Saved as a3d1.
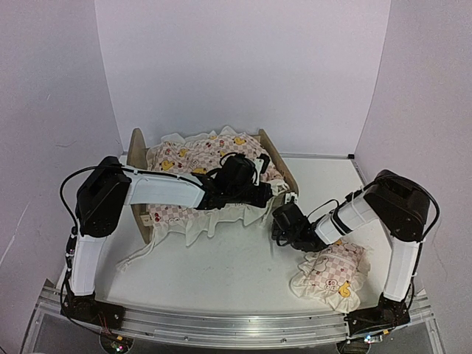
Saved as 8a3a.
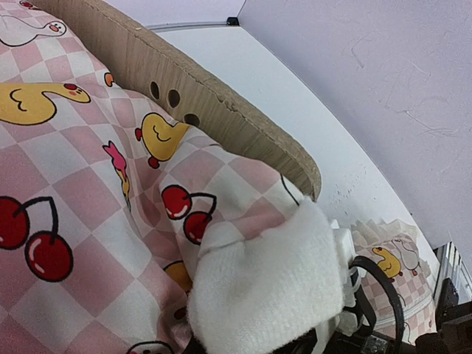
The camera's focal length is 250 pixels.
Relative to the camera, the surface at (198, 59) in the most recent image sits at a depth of 15.4 inches.
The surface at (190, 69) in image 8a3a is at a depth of 5.3 inches.
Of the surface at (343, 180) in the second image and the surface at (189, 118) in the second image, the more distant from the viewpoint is the surface at (343, 180) in the second image.
